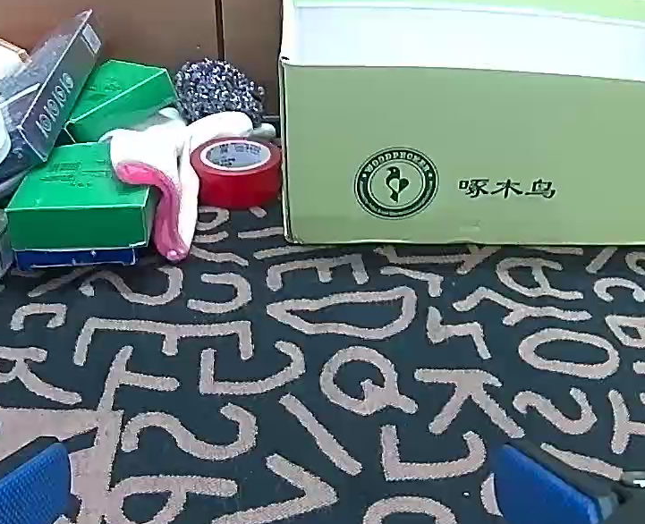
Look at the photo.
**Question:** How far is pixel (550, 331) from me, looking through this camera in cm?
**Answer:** 27.2

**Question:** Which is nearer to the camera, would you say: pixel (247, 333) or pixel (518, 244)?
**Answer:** pixel (247, 333)

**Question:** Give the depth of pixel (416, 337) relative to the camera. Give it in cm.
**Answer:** 26.6

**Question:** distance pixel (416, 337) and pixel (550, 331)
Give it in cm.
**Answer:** 6.0

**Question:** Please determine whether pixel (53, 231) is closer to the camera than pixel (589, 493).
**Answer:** No

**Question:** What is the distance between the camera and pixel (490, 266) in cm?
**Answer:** 30.8

